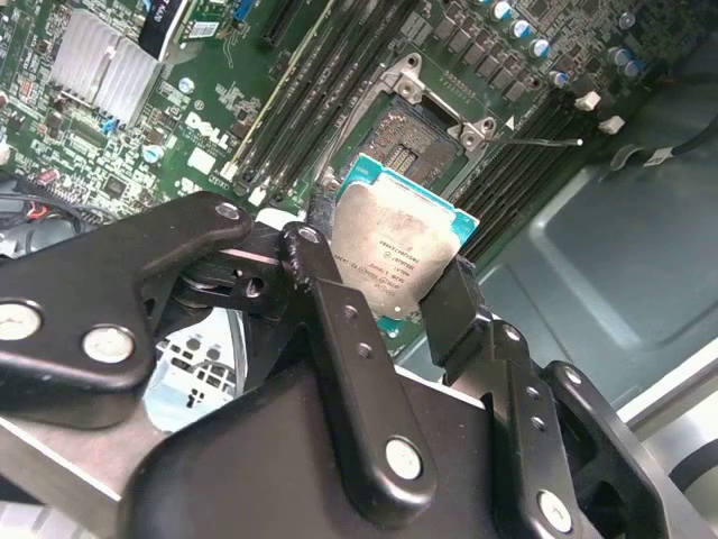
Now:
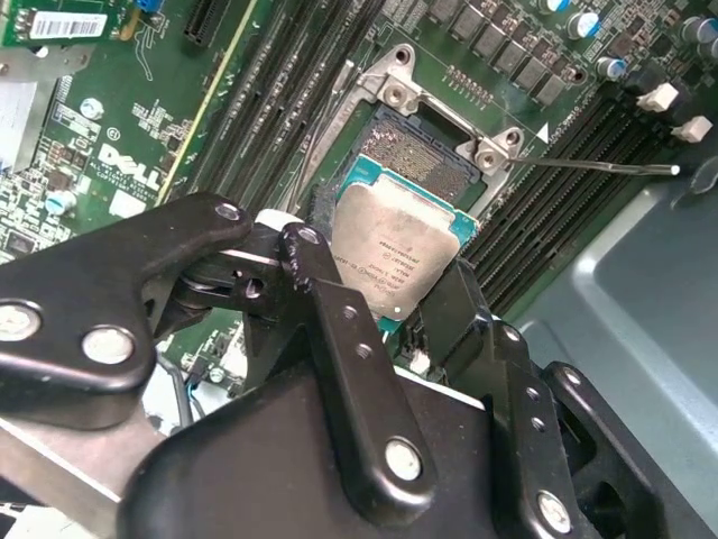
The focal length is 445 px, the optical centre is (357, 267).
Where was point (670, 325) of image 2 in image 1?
[587, 257]
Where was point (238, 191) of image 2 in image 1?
[287, 153]
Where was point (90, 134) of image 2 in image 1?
[182, 104]
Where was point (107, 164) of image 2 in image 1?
[190, 127]
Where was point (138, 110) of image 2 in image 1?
[219, 89]
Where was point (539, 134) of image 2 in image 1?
[507, 123]
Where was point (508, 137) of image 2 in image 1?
[485, 124]
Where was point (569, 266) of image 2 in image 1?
[527, 225]
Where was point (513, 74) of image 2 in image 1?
[489, 79]
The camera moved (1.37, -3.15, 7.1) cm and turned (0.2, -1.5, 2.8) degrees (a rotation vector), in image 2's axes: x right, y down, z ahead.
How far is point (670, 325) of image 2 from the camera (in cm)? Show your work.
Match in image 1: (587, 257)
Lens distortion: small
With the camera's turn undone = (587, 257) rotated by (-0.2, 1.5, -2.8) degrees = (601, 247)
Parallax in y = 247 - 325 = -78 px
Pixels from centre = 247 - 267 = -20 px
Depth = (focal length * move down - pixels from centre * move ahead) / parallax = (445 * (-3.15) - (-20) * 7.1) / (-78) = (-1401.75 - (-142)) / (-78) = -1259.75 / (-78) = 16.2 cm
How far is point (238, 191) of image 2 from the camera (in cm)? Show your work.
Match in image 1: (287, 153)
Lens distortion: small
With the camera's turn undone = (287, 153) rotated by (-0.2, 1.5, -2.8) degrees = (294, 158)
Parallax in x = 294 - 238 = 56 px
Pixels from centre = 294 - 357 = -63 px
Depth = (focal length * move right - pixels from centre * move ahead) / parallax = (445 * 1.37 - (-63) * 7.1) / 56 = (609.65 - (-447.3)) / 56 = 1056.95 / 56 = 18.9 cm
